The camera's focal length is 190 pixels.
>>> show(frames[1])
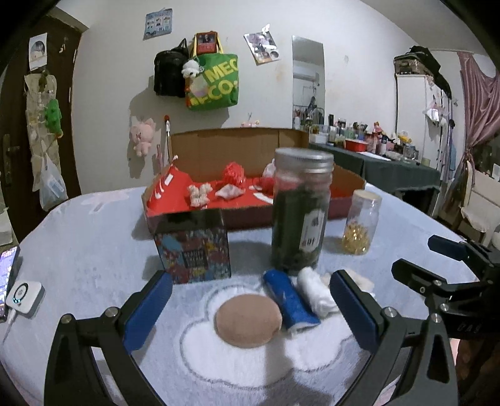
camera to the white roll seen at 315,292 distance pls approximately 5.7 in
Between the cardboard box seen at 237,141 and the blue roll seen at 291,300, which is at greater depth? the cardboard box
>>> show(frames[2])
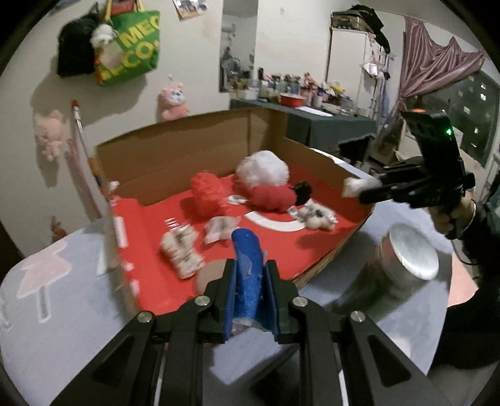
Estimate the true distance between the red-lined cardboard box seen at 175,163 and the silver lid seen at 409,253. approximately 13.2 in
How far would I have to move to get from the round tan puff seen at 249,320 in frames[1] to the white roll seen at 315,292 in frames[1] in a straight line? approximately 2.3 in
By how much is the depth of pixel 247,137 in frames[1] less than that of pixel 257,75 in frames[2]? 27.1 in
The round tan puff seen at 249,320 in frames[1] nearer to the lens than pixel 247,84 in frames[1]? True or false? true
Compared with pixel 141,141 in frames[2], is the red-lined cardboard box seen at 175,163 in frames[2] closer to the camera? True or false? false
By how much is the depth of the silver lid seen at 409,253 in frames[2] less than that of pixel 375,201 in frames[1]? 3.7 in
